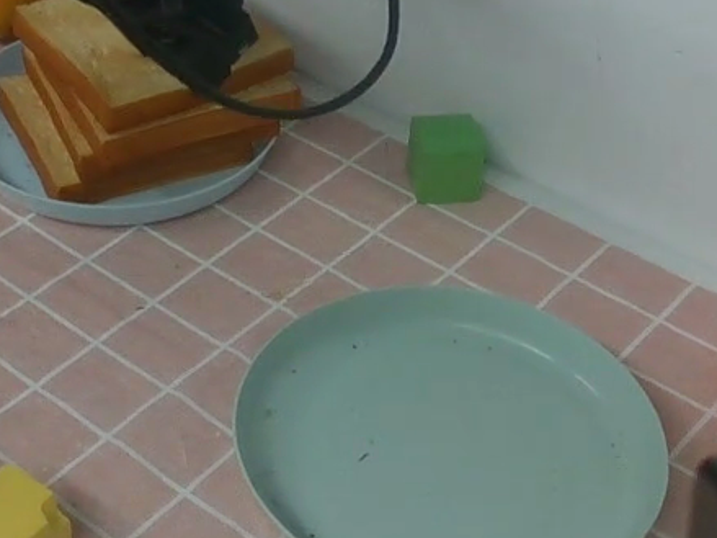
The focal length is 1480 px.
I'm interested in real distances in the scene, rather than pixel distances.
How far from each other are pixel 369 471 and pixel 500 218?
202mm

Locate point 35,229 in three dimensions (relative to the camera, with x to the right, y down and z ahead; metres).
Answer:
(-0.173, -0.021, 0.780)

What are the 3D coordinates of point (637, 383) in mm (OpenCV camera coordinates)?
(125, 51, 692)

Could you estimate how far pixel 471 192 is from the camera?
81.4 centimetres

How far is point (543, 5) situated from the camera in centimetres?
77.0

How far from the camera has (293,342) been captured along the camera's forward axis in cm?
70.7

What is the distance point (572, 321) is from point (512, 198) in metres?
0.100

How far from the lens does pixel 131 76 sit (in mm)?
770

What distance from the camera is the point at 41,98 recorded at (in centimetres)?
82.6

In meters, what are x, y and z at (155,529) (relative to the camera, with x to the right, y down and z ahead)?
(-0.087, 0.111, 0.633)

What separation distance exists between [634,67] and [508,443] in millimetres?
205

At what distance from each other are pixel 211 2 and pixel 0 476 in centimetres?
24.4

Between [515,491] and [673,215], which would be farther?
[673,215]

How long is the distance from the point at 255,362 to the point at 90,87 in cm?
18.5

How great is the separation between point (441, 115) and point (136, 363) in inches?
9.82

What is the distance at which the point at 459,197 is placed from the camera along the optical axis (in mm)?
815

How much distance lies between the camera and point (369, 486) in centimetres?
65.6

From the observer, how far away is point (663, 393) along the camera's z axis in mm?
716

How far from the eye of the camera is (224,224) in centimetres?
79.2
